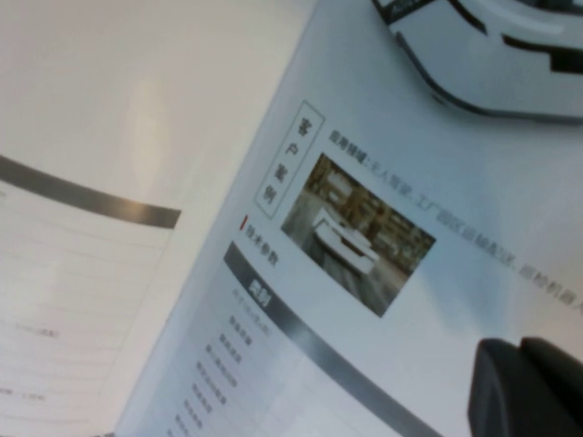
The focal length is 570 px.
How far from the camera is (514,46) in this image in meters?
0.12

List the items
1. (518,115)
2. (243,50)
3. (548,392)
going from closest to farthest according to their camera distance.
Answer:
(548,392) → (518,115) → (243,50)

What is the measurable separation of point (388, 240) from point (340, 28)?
57 millimetres

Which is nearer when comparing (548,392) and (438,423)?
(548,392)

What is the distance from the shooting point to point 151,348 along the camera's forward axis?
0.21 meters

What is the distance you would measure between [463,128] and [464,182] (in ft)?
0.04

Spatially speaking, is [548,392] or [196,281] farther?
[196,281]

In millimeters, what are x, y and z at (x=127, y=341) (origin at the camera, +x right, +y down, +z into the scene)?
(-61, 46, 211)

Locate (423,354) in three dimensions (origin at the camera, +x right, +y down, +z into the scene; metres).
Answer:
(0.034, 0.035, 0.147)

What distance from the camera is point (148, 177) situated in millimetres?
185

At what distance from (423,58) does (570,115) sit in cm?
3.5

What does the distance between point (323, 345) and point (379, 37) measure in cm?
8.4

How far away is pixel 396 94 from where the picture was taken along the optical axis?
0.467 ft

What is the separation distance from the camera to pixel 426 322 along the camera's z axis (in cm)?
14.5

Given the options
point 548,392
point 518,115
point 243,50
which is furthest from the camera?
point 243,50

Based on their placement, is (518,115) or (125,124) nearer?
(518,115)

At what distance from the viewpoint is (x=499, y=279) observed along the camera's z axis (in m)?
0.14

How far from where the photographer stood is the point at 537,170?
0.13m

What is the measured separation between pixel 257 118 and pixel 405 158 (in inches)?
1.96

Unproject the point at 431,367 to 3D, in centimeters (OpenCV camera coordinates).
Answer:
(3.6, 3.8, 14.6)

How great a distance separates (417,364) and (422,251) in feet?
0.10

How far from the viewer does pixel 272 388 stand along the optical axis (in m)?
0.17

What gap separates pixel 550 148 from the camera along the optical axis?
12.5cm
